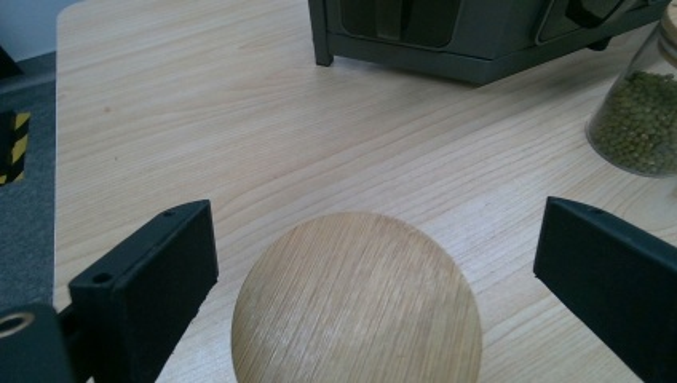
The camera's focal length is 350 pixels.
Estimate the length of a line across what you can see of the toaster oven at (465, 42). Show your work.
Real size ≈ 23.2 cm
Edge pixels: (313, 42), (609, 42)
Apparent size = 609 - 313 = 296 px
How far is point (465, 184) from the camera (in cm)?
20.5
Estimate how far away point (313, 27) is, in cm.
26.3
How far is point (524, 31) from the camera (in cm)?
22.8
